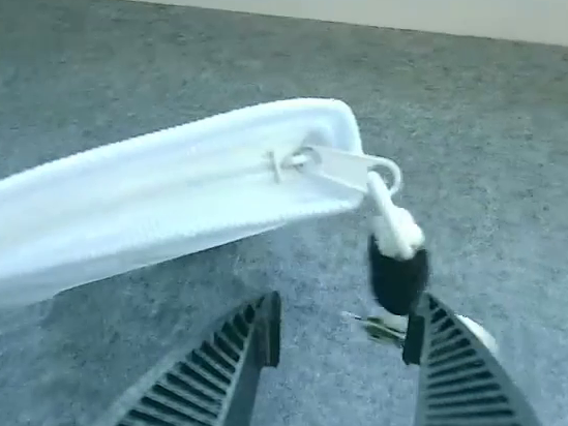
The spot at pixel 36,12 is how far from the camera?
[A] 19.7 in [B] 41.5 in [C] 28.6 in

[A] 19.7 in

The spot at pixel 552,23 is how far from the camera?
[A] 84.0 in [B] 38.5 in [C] 17.6 in [D] 183.1 in

[C] 17.6 in

The spot at pixel 425,101 is how far from the camera?
[A] 28.9 in [B] 54.6 in [C] 103.1 in [D] 15.3 in

[D] 15.3 in

The spot at pixel 500,95 is how far from the camera?
[A] 29.9 in [B] 15.6 in

[B] 15.6 in

The spot at pixel 281,371 is how far from the camera?
[A] 17.4 in [B] 9.9 in

[B] 9.9 in

The spot at pixel 506,113 is how far from the camera?
[A] 6.5 in [B] 15.0 in [C] 9.9 in

[B] 15.0 in

